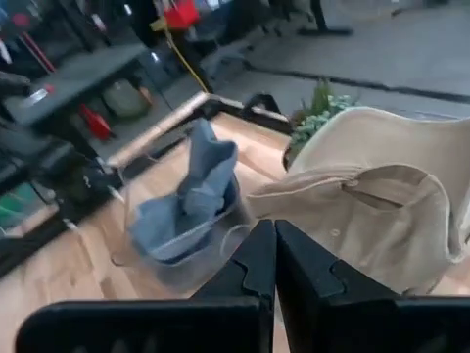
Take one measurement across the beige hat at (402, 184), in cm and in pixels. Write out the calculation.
True span ≈ 16.1 cm
Opposite edges: (313, 136), (468, 220)
Span in pixels = √((468 - 313)² + (220 - 136)²) = 176 px
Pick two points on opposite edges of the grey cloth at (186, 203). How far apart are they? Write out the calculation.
True span ≈ 16.9 cm
Opposite edges: (151, 256), (229, 141)
Span in pixels = √((229 - 151)² + (256 - 141)²) = 139 px
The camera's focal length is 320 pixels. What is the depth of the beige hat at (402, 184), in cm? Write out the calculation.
Depth = focal length × true span / span in pixels = 320 × 16.1 / 176 = 29.3 cm
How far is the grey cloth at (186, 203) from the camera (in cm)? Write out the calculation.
Depth = focal length × true span / span in pixels = 320 × 16.9 / 139 = 38.9 cm
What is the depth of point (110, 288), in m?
0.483
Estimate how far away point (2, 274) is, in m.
0.636
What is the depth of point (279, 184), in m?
0.321
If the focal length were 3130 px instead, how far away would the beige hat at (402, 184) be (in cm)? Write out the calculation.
Depth = focal length × true span / span in pixels = 3130 × 16.1 / 176 = 286.3 cm
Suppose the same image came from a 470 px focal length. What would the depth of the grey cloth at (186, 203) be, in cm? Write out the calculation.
Depth = focal length × true span / span in pixels = 470 × 16.9 / 139 = 57.1 cm
